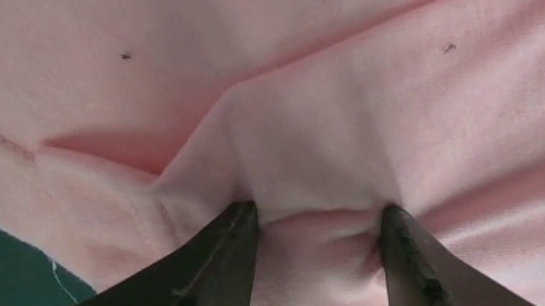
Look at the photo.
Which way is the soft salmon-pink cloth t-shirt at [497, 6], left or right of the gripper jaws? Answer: Right
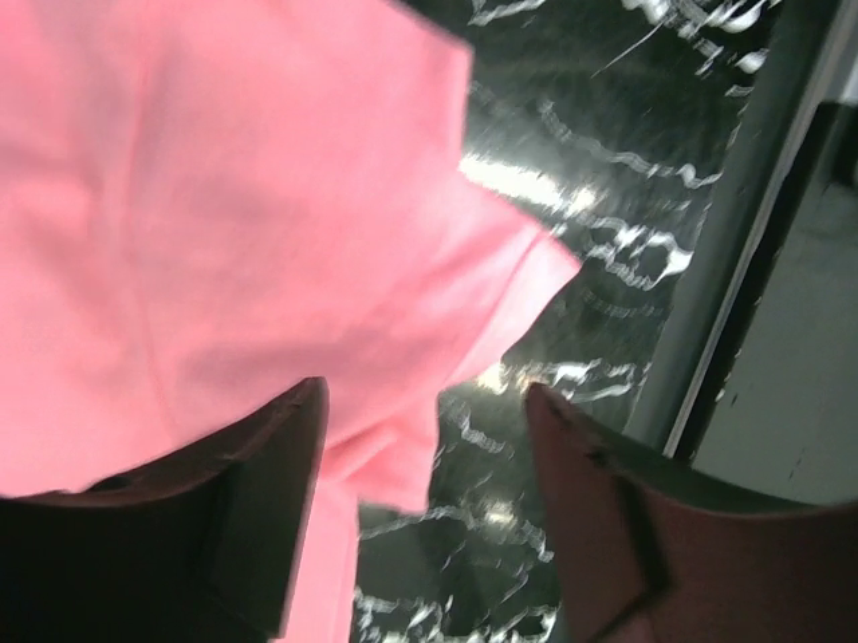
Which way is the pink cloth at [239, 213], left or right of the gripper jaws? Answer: Left
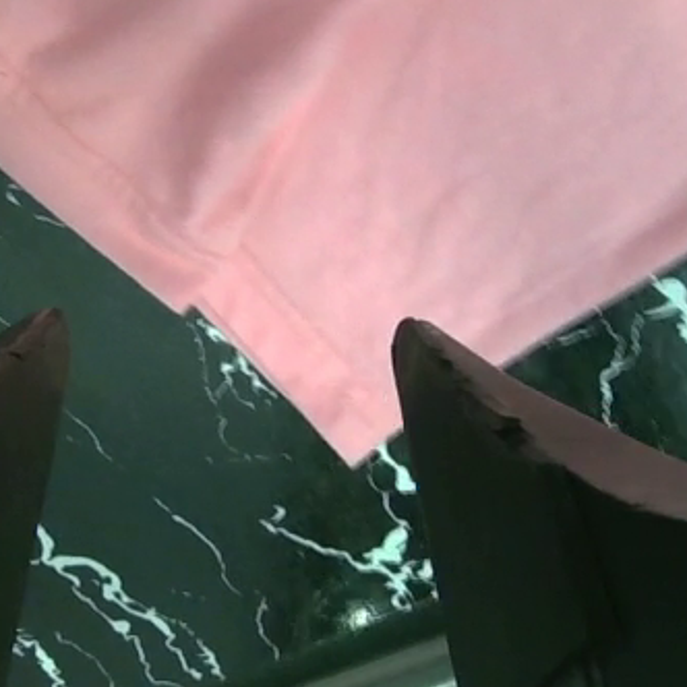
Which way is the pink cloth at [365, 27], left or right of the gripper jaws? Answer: Right
